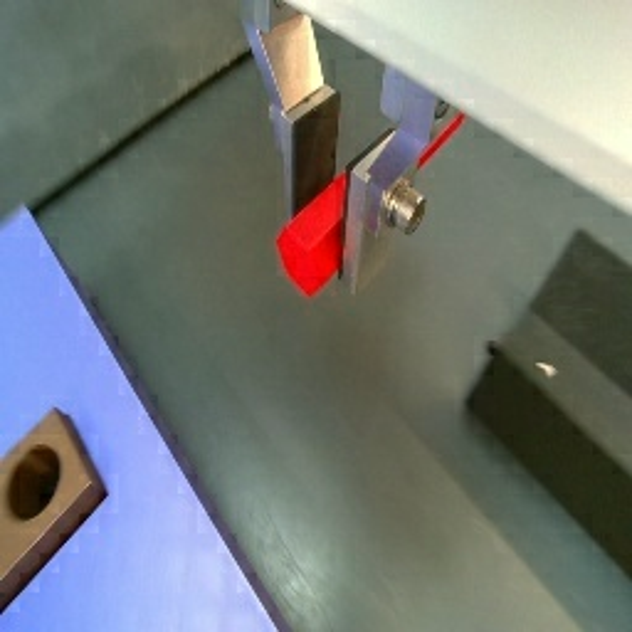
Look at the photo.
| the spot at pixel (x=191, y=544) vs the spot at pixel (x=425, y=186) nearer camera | spot at pixel (x=191, y=544) |
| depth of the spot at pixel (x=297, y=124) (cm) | 12.8 |
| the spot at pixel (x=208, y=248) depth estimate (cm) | 25.5 |
